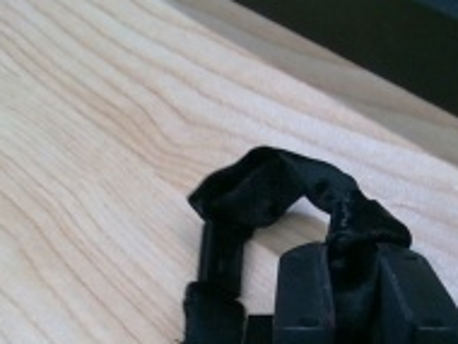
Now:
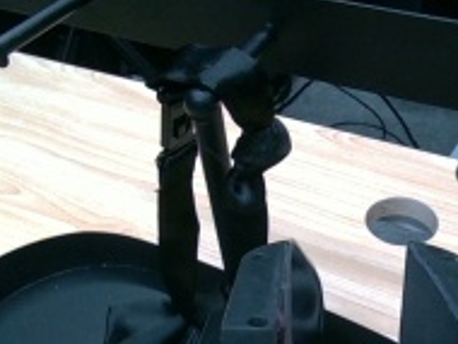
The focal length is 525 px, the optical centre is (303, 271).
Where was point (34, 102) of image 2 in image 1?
out of view
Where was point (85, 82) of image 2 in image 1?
out of view
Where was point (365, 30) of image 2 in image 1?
moved
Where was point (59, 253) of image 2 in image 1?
out of view
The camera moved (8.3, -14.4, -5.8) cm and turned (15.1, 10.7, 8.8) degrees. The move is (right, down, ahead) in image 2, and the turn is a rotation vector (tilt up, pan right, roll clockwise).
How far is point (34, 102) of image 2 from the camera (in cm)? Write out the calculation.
In image 1: out of view, so can't triangulate
Estimated depth ≈ 48.5 cm
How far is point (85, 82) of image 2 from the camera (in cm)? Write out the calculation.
In image 1: out of view, so can't triangulate
Estimated depth ≈ 50.6 cm
